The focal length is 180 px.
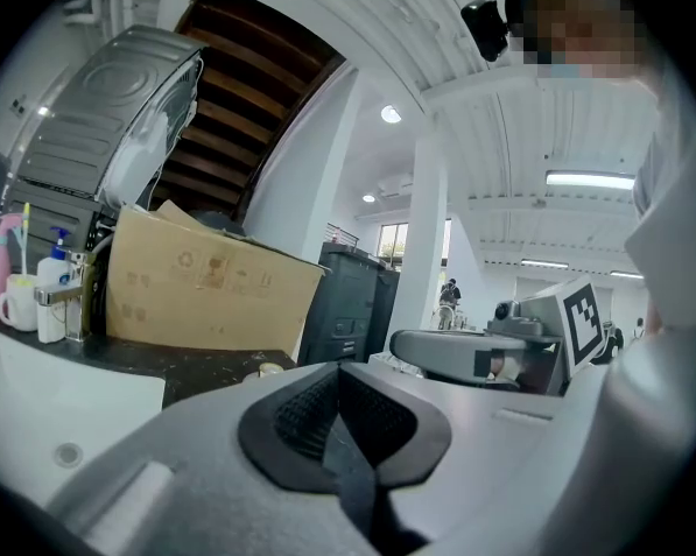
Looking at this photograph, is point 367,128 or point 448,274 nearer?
point 367,128

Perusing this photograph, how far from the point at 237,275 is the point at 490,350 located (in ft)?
1.430

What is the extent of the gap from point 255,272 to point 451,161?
263.2cm

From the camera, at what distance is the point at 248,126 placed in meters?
1.168

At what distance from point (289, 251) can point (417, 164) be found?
4.787 feet

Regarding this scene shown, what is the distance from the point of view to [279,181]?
4.336ft

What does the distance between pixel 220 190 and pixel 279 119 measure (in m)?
1.040

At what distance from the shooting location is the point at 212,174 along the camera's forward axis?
137.9cm

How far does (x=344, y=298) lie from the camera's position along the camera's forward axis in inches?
42.10

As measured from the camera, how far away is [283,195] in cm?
111.5

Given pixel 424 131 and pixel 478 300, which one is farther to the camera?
pixel 478 300

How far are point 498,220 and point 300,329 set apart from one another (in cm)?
409.0

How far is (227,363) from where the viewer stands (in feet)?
1.041

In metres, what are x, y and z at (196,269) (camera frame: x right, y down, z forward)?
(-0.315, -0.017, 0.294)

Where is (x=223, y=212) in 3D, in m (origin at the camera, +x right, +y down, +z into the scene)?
(-1.550, -0.825, 1.828)

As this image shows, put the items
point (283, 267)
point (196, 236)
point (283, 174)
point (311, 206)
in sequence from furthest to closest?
1. point (283, 174)
2. point (311, 206)
3. point (283, 267)
4. point (196, 236)

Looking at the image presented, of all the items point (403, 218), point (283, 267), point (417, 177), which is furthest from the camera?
point (403, 218)

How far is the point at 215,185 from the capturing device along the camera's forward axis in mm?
1560

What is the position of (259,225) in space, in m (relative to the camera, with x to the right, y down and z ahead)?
(-0.772, -0.463, 1.397)

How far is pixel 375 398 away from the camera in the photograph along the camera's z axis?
70 millimetres

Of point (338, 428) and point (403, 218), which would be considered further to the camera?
point (403, 218)

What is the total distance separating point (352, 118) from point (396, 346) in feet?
4.155

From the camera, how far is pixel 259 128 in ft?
4.055
